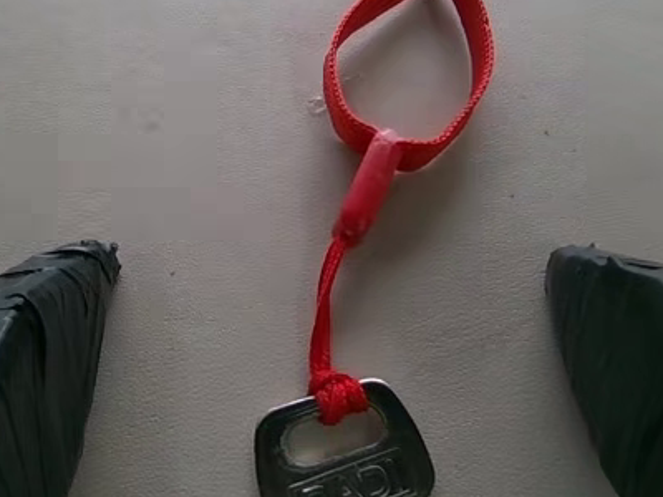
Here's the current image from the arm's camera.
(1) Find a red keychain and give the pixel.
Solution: (367, 188)
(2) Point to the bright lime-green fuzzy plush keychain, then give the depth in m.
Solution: bright lime-green fuzzy plush keychain not visible
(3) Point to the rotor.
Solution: can't see any rotor
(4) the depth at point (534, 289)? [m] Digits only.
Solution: 0.108
